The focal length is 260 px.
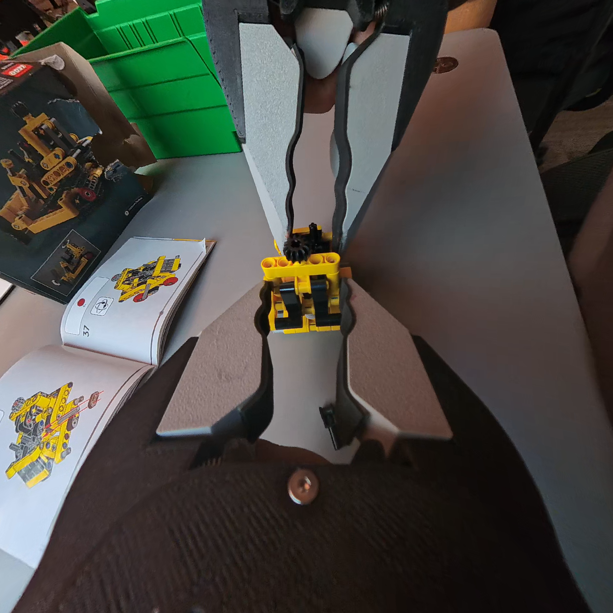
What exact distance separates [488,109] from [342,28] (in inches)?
8.58

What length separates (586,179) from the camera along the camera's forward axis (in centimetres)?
24.5

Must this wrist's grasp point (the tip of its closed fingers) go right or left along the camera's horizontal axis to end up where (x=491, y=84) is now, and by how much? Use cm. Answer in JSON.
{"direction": "right", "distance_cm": 19.0}

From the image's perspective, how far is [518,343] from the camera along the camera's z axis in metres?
0.151

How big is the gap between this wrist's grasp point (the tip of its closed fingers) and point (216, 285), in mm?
99

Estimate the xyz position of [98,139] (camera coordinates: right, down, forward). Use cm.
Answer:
(-18.5, -14.9, 22.8)

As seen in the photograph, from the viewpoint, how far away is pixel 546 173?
0.261m

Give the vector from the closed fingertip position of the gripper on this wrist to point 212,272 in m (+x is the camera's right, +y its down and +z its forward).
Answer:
(-0.081, -0.014, 0.071)

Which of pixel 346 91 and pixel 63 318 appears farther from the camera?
pixel 63 318

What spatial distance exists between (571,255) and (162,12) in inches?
21.51

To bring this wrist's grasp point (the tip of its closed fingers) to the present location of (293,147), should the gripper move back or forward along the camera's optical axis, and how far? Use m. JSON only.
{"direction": "back", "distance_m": 0.025}

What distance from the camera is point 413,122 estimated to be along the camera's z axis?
0.261 m

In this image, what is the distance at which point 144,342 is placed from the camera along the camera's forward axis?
192 mm

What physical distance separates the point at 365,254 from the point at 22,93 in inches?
10.46

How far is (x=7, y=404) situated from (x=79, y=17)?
51.7 centimetres

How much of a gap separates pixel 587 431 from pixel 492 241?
0.122 metres

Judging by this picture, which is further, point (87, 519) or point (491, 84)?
point (491, 84)

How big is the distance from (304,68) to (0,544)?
0.298 metres

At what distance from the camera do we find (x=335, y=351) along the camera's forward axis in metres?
0.170

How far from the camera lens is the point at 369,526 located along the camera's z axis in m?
0.045

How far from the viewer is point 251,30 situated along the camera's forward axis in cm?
10.1

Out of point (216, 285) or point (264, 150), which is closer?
point (264, 150)

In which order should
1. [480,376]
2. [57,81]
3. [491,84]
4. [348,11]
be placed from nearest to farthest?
[348,11], [480,376], [57,81], [491,84]

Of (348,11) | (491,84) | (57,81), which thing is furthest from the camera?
(491,84)

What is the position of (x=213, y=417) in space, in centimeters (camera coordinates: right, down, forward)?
(-2.4, 2.8, 6.6)

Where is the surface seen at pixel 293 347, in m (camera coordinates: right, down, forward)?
(-0.009, 0.028, 0.178)

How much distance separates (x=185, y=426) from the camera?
0.064 metres
